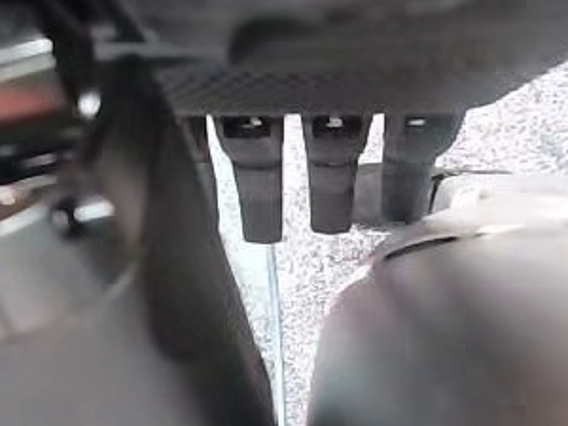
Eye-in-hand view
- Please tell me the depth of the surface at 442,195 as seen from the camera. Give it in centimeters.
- Maybe 17.6 centimeters.
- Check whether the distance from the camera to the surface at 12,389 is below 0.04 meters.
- no
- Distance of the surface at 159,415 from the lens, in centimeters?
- Estimated at 6.6 centimeters.
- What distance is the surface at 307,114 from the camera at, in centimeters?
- Estimated at 8.7 centimeters.
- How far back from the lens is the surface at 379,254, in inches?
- That's 5.7 inches.
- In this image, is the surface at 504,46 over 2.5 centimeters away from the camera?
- yes
